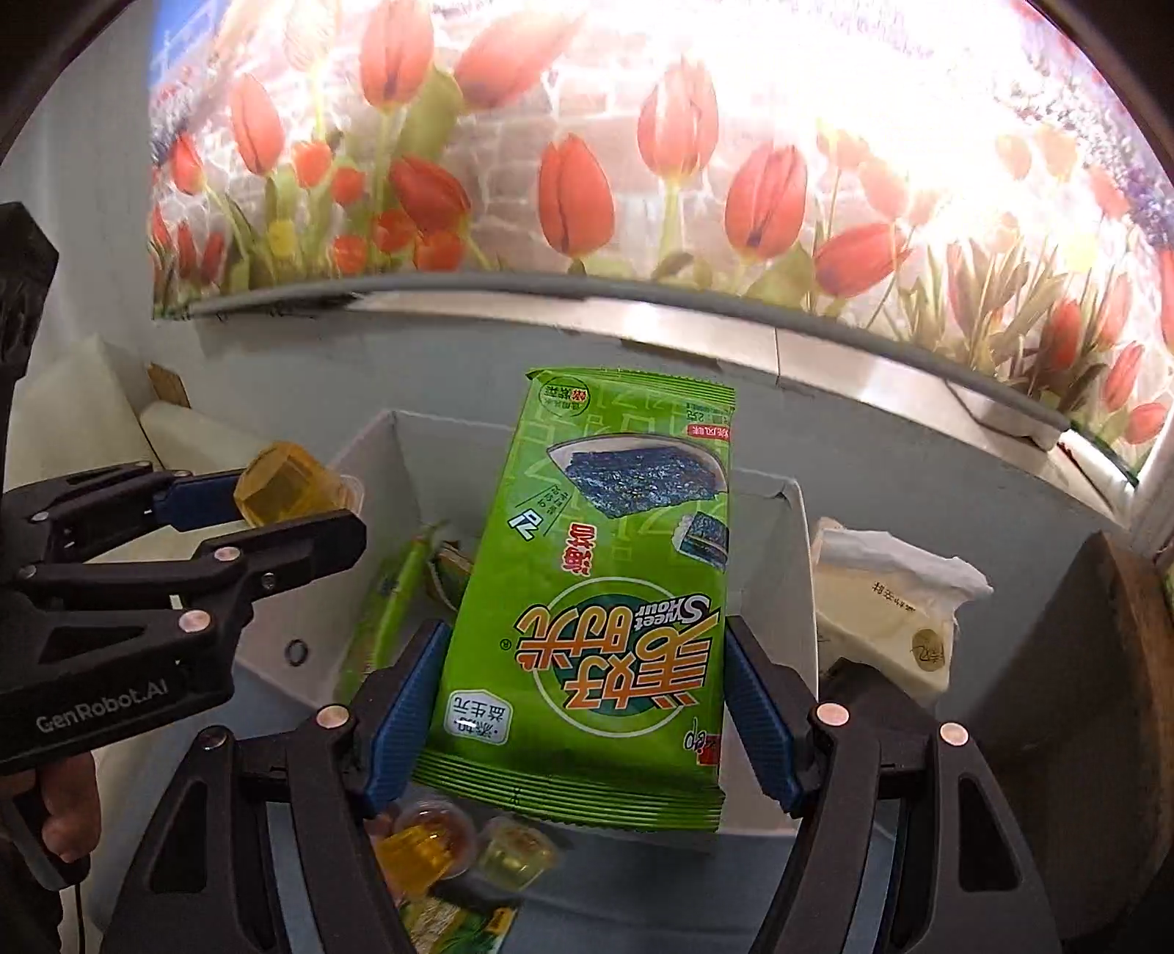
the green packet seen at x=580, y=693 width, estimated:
66 mm
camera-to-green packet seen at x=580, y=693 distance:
100 mm
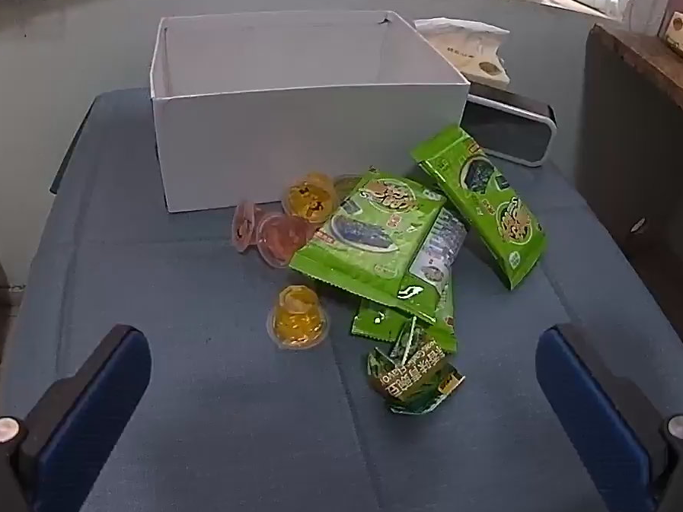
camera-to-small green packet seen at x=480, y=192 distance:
407 mm
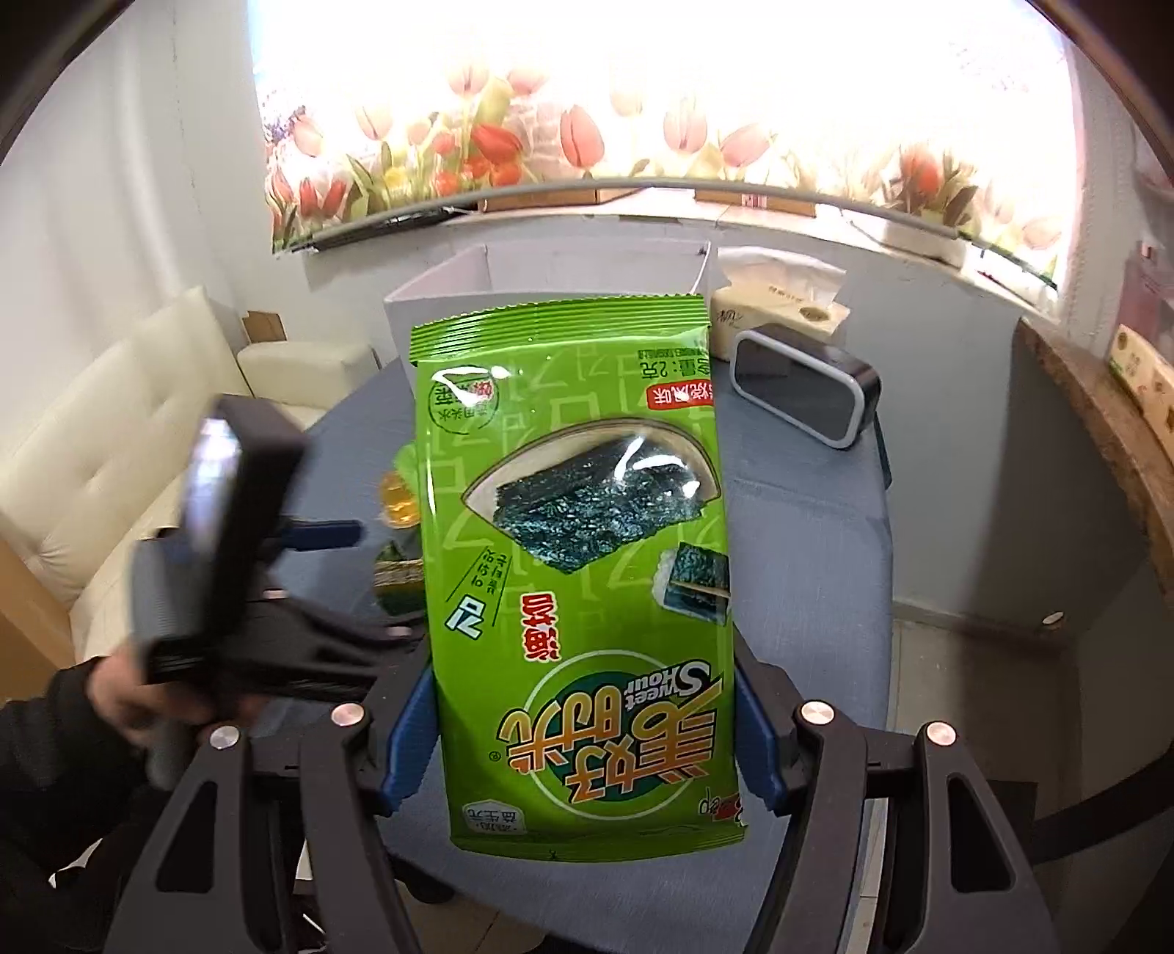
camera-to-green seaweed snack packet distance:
96 mm
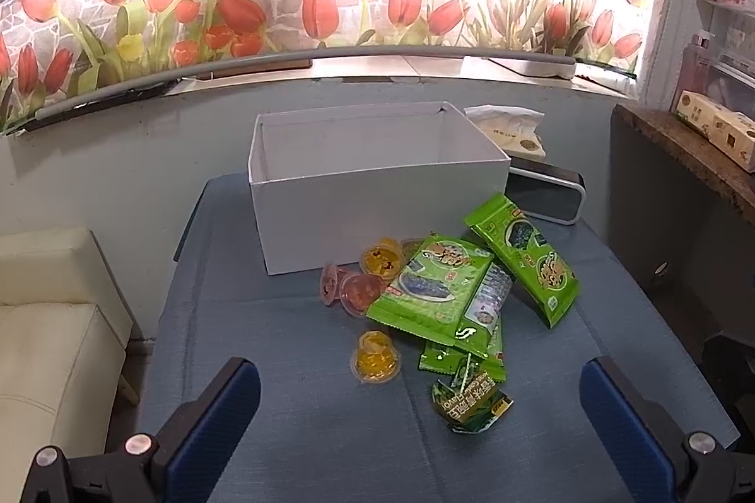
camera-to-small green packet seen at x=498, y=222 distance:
414 mm
